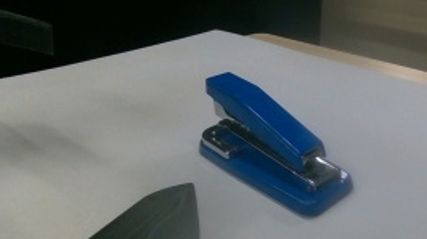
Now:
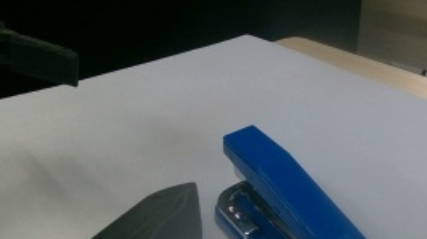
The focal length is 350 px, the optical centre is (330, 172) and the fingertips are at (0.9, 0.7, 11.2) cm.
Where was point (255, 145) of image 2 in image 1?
[232, 84]
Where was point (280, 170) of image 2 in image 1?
[252, 97]
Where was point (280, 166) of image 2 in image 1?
[252, 94]
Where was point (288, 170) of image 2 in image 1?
[259, 97]
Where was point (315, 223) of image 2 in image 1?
[281, 129]
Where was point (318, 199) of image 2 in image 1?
[283, 114]
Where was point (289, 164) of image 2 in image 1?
[260, 94]
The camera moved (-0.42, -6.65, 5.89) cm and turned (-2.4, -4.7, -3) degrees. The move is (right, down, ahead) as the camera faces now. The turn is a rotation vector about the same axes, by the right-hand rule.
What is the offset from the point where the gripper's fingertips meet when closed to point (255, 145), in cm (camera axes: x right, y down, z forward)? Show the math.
In image 1: (232, 84)
Lens distortion: small
Corrected for the turn = (232, 84) rotated by (2.4, 4.7, 3) degrees = (266, 66)
Disparity in y = 66 - 145 = -79 px
Pixels from centre = 66 - 172 = -106 px
Depth = (focal length * move down - pixels from centre * move ahead) / disparity = (350 * (-6.65) - (-106) * 5.89) / (-79) = (-2327.5 - (-624.34)) / (-79) = -1703.16 / (-79) = 21.6 cm
Right of the camera = (x - centre x) * depth / focal length = (255 - 330) * 21.6 / 350 = -4.6 cm
Down from the camera = (y - centre y) * depth / focal length = (145 - 172) * 21.6 / 350 = -1.7 cm
From the fingertips = (right, down, depth) - fingertips = (-4.6, -1.7, 21.6) - (0.9, 0.7, 11.2) = (-5.5, -2.4, 10.4) cm
Would the fingertips close on that exact spot? no
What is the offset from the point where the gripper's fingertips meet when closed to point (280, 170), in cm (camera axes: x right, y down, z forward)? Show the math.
In image 1: (252, 97)
Lens distortion: small
Corrected for the turn = (252, 97) rotated by (2.4, 4.7, 3) degrees = (285, 79)
Disparity in y = 79 - 170 = -91 px
Pixels from centre = 79 - 172 = -93 px
Depth = (focal length * move down - pixels from centre * move ahead) / disparity = (350 * (-6.65) - (-93) * 5.89) / (-91) = (-2327.5 - (-547.77)) / (-91) = -1779.73 / (-91) = 19.6 cm
Right of the camera = (x - centre x) * depth / focal length = (280 - 330) * 19.6 / 350 = -2.8 cm
Down from the camera = (y - centre y) * depth / focal length = (170 - 172) * 19.6 / 350 = -0.1 cm
From the fingertips = (right, down, depth) - fingertips = (-2.8, -0.1, 19.6) - (0.9, 0.7, 11.2) = (-3.7, -0.8, 8.4) cm
Would the fingertips close on that exact spot? no
